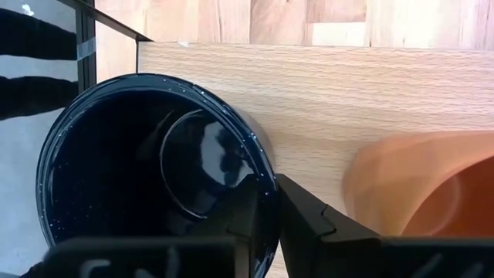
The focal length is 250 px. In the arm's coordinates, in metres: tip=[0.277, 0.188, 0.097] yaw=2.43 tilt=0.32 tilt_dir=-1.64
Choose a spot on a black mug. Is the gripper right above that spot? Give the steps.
Black mug: pixel (150, 161)
Where the gripper would land: (279, 158)
Error right in the image ≈ -0.071 m
Error up in the image ≈ 0.002 m
Image right, in the arm's axes = (cos(yaw), sin(yaw)) = (cos(2.43), sin(2.43)) = (-0.757, 0.653)
Image up, in the arm's axes = (-sin(yaw), cos(yaw)) = (-0.653, -0.757)
Move = error right × image right + error up × image up = -0.071 × (-0.757, 0.653) + 0.002 × (-0.653, -0.757) = (0.052, -0.048) m
Goal = tip + move = (0.277, 0.188) + (0.052, -0.048) = (0.329, 0.140) m
Distance to move = √(0.052² + (-0.048)²) = 0.071 m
Lined up (within 0.02 m)? 0.071 ≥ 0.02, so no
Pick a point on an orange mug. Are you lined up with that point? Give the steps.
Orange mug: pixel (421, 185)
Where the gripper would land: (279, 158)
Error right in the image ≈ 0.047 m
Error up in the image ≈ 0.009 m, ignoring height (the point only appears below the landing spot because of the viewpoint)
Image right, in the arm's axes = (cos(yaw), sin(yaw)) = (cos(2.43), sin(2.43)) = (-0.757, 0.653)
Image up, in the arm's axes = (-sin(yaw), cos(yaw)) = (-0.653, -0.757)
Move = error right × image right + error up × image up = 0.047 × (-0.757, 0.653) + 0.009 × (-0.653, -0.757) = (-0.041, 0.024) m
Goal = tip + move = (0.277, 0.188) + (-0.041, 0.024) = (0.236, 0.212) m
Distance to move = √((-0.041)² + 0.024²) = 0.048 m
Lined up (within 0.02 m)? 0.048 ≥ 0.02, so no
